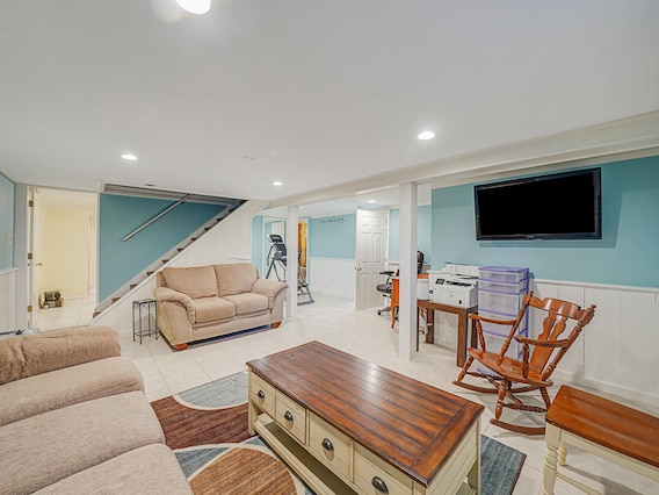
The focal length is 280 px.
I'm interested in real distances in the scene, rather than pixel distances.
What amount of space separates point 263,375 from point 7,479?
111cm

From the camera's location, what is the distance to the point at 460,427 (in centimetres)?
133

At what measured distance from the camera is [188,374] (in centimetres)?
282

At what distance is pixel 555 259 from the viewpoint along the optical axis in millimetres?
2850

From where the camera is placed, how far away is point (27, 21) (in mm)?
1030

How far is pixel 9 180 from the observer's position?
3.52 meters

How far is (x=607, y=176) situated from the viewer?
8.33 ft

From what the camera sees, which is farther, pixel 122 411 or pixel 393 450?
pixel 122 411

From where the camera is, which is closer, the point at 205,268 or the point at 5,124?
the point at 5,124

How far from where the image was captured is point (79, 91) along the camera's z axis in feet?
4.95

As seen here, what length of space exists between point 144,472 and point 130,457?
5.3 inches

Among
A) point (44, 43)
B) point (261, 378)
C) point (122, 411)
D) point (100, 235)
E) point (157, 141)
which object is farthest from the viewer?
point (100, 235)

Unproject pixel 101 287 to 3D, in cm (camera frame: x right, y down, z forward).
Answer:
(-359, 63, 436)

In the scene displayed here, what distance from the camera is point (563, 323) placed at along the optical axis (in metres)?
2.26

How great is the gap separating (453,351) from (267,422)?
98.7 inches

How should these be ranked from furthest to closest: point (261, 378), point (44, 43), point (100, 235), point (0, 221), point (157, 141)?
point (100, 235) → point (0, 221) → point (157, 141) → point (261, 378) → point (44, 43)

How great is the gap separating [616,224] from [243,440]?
11.4ft

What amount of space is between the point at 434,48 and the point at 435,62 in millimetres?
103

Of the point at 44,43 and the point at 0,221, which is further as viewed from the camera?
the point at 0,221

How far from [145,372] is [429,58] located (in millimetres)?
3529

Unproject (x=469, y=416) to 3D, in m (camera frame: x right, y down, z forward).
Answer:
(0.69, 0.83, 1.41)

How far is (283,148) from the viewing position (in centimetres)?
243

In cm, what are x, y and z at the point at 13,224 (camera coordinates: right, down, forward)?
(-424, -30, 369)
